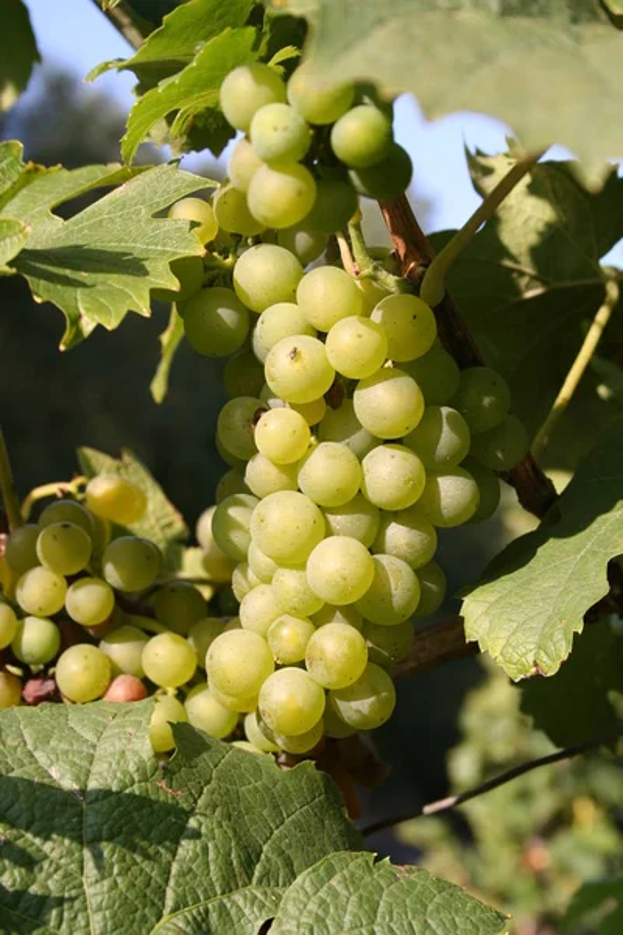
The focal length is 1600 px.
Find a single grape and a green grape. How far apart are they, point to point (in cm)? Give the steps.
Single grape: pixel (340, 569), depth ~ 33.5 cm
Green grape: pixel (287, 527), depth ~ 34.1 cm
Gap across the image ~ 1.4 cm
Depth gap = 34.1 - 33.5 = 0.6 cm
Straight-line distance = sqrt(gap across the image**2 + depth gap**2) = sqrt(1.4**2 + 0.6**2) = 1.5 cm
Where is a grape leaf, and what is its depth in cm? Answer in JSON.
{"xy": [380, 903], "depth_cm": 32.6}
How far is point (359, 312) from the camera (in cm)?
33.6
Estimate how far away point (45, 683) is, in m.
0.382
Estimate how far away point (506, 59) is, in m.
0.264
